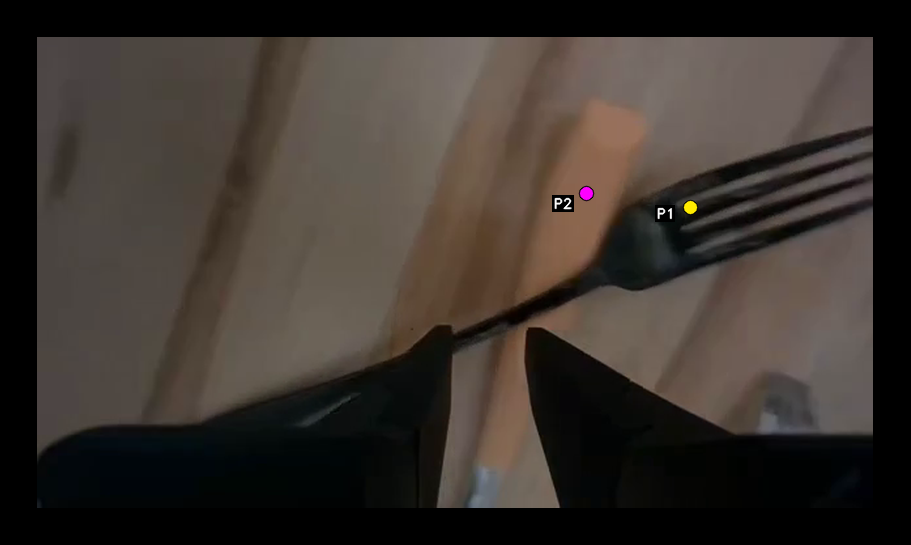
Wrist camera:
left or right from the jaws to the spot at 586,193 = right
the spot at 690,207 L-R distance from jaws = right 5.4 cm
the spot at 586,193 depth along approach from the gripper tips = 1.7 cm
